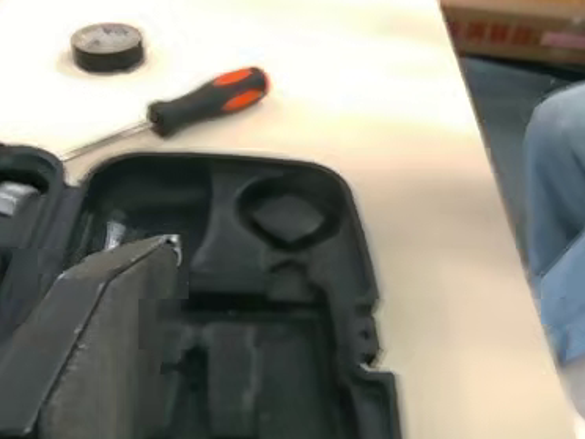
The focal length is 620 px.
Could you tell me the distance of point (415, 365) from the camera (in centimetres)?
27.6

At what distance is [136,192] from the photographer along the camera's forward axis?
13.17 inches

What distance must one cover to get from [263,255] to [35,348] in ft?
0.747

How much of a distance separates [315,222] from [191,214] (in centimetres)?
6.4

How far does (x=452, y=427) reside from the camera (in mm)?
254

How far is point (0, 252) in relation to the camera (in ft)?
0.929

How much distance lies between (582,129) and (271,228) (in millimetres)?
720

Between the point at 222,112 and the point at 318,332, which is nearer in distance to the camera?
the point at 318,332

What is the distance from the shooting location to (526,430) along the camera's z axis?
254 millimetres

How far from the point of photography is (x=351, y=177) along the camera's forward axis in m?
0.385

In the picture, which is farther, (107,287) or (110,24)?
(110,24)

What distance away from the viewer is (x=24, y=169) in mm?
332

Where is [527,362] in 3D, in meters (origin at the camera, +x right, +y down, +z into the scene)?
(0.109, 0.067, 0.282)

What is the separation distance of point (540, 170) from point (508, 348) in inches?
28.11

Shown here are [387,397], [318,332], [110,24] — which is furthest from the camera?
[110,24]

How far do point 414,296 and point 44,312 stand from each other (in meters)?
0.254

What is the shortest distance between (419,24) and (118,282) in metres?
0.557

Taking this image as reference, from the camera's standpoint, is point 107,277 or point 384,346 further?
point 384,346

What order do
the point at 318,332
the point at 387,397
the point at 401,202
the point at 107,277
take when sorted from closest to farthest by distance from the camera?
1. the point at 107,277
2. the point at 387,397
3. the point at 318,332
4. the point at 401,202

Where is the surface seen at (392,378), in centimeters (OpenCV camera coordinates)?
(3.9, 6.2, 23.8)

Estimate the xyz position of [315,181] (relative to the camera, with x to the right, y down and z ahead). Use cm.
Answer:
(1.2, -2.0, 34.0)

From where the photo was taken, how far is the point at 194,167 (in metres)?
0.343

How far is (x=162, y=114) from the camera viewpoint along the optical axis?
399mm
